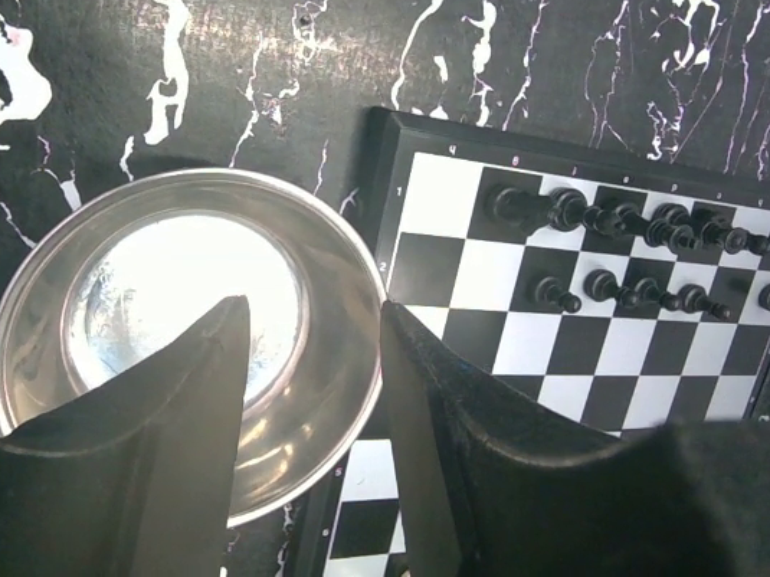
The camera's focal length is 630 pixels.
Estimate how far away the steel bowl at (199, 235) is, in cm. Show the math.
Real size: about 13.6 cm
Edges: (24, 262), (375, 400)
Apparent size = sqrt((375 - 24)^2 + (400 - 262)^2) = 377 px
Depth = focal length * real size / apparent size = 630 * 13.6 / 377 = 22.7 cm
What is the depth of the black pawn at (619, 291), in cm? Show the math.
Real size: about 2.8 cm
Edges: (585, 280), (639, 298)
Apparent size = sqrt((639 - 585)^2 + (298 - 280)^2) = 57 px
Depth = focal length * real size / apparent size = 630 * 2.8 / 57 = 30.9 cm
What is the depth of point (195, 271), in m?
0.237
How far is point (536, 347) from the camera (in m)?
0.297
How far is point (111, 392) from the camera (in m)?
0.088
